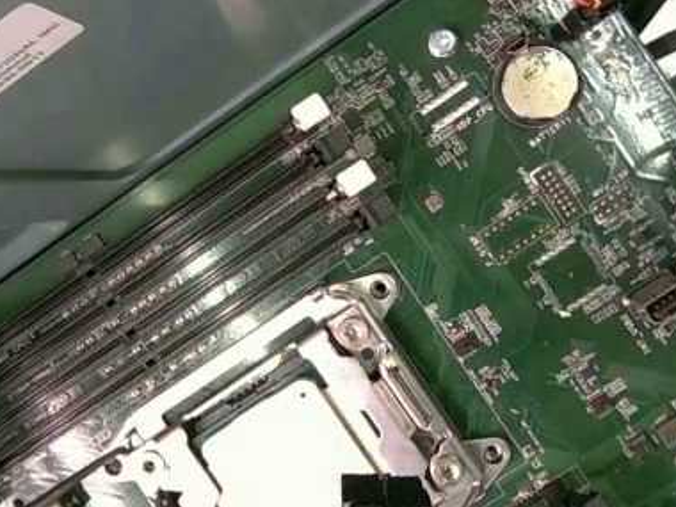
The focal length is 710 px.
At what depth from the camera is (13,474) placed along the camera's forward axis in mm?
211

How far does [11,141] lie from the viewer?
0.383 feet

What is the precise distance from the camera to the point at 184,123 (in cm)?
18.1

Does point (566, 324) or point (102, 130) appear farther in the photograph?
point (566, 324)

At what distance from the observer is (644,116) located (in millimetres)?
188

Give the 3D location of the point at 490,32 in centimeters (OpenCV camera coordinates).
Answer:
(4.1, -6.0, 18.8)

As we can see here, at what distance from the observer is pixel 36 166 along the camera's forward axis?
0.448 feet

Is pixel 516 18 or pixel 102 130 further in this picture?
pixel 516 18

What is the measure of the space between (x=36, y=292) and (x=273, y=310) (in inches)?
2.75

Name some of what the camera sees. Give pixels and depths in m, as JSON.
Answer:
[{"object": "computer case wall", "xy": [116, 73], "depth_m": 0.118}, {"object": "cpu", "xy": [267, 454], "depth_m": 0.198}]

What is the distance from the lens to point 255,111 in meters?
0.193

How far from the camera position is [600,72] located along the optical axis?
18.7 centimetres

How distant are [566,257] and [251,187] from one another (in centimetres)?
8.9

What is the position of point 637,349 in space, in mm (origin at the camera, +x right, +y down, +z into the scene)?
(82, 26, 196)

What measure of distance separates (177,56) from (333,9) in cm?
5.1

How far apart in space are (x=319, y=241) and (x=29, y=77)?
10.8 centimetres

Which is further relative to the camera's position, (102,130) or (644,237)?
(644,237)

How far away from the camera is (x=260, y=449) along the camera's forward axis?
0.198 metres
